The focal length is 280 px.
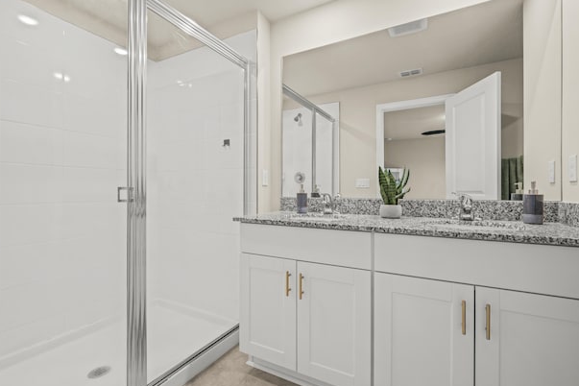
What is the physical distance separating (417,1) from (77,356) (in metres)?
2.79

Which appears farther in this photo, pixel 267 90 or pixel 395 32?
pixel 267 90

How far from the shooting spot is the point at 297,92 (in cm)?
205

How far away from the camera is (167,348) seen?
1593mm

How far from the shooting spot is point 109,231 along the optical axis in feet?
5.40

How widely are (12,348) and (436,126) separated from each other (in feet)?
8.54

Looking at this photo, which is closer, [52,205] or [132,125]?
[132,125]

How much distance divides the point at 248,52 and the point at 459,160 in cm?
162

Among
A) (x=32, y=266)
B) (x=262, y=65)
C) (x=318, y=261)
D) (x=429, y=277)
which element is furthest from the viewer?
(x=262, y=65)

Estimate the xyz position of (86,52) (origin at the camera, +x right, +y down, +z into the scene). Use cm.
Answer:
(-118, -82, 167)

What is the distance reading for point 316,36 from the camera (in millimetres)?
1981

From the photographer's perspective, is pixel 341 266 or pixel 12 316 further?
pixel 12 316

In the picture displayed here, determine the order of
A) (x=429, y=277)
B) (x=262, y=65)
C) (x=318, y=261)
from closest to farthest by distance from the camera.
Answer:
(x=429, y=277) → (x=318, y=261) → (x=262, y=65)

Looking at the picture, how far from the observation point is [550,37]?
1.31 metres

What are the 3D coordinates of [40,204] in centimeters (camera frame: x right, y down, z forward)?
(-138, 6, 158)

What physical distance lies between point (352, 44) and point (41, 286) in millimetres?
2388

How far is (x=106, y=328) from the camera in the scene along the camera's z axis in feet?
5.41

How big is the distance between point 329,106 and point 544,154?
3.90 feet

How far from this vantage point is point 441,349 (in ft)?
3.51

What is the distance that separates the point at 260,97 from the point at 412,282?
1.62m

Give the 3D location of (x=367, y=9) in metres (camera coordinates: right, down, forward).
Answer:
(0.50, -1.17, 1.80)

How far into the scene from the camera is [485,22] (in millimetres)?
1497

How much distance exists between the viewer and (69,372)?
4.77ft
